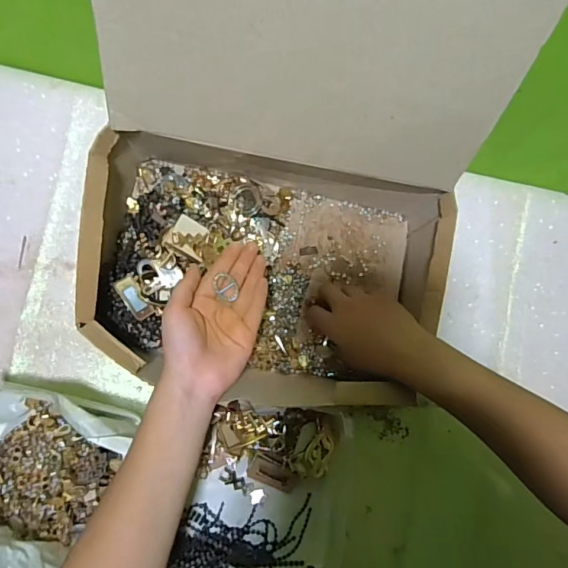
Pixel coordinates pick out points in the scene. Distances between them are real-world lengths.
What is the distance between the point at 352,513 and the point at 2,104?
23.07 inches

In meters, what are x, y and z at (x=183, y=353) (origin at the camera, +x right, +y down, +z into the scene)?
(-0.081, 0.057, 0.371)

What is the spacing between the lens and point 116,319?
457 mm

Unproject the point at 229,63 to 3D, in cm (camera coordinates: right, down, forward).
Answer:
(-4.2, -17.1, 37.2)

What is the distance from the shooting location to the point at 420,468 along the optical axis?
0.500 meters

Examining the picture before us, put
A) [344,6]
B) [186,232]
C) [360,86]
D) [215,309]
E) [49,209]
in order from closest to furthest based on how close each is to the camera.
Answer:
[344,6] < [360,86] < [215,309] < [186,232] < [49,209]

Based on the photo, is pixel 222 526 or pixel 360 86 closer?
pixel 360 86

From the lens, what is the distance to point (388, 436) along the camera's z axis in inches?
19.86

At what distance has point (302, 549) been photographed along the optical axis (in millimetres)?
470

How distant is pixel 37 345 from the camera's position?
487 mm

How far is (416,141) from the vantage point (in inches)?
15.76

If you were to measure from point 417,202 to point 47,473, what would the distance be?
47.3 centimetres

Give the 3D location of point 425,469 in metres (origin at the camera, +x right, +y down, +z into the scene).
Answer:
(0.156, 0.206, 0.500)

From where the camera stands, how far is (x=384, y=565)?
0.482 m

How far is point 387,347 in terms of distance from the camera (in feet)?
1.297

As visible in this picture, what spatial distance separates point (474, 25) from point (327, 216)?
0.244 meters

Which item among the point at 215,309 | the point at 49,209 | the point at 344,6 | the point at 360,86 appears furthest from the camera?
the point at 49,209

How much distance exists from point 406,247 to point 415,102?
19.0 centimetres

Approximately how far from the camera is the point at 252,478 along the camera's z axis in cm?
47.5

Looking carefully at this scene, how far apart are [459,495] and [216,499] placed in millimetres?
263

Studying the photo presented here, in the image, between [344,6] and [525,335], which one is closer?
[344,6]

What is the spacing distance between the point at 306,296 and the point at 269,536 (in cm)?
25.7

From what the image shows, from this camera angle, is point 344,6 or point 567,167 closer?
point 344,6
